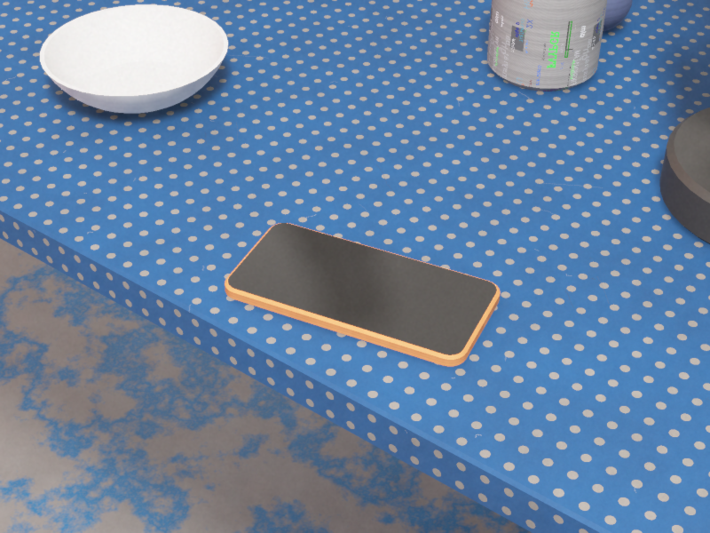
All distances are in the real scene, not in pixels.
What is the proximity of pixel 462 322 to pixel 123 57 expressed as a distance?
383 millimetres

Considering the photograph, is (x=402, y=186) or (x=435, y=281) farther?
(x=402, y=186)

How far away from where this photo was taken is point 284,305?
68.8 cm

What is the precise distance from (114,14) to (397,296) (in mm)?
365

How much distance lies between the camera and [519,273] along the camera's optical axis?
0.72m

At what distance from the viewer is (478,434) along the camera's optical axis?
622 mm

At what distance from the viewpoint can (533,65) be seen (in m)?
0.87

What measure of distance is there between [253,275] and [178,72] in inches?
10.00

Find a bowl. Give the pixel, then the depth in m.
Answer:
(134, 57), 0.913 m

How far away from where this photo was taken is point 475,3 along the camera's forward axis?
0.99 metres

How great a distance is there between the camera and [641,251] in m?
0.74

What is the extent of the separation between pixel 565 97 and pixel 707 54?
0.13 meters

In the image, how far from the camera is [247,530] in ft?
4.95

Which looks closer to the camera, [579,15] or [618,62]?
[579,15]

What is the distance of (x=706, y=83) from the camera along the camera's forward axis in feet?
2.94

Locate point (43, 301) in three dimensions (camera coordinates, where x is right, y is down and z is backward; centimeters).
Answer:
(-47.8, 5.4, -185.0)

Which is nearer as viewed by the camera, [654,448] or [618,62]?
[654,448]

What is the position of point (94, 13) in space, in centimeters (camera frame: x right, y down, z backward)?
(-19.6, -19.0, -90.6)
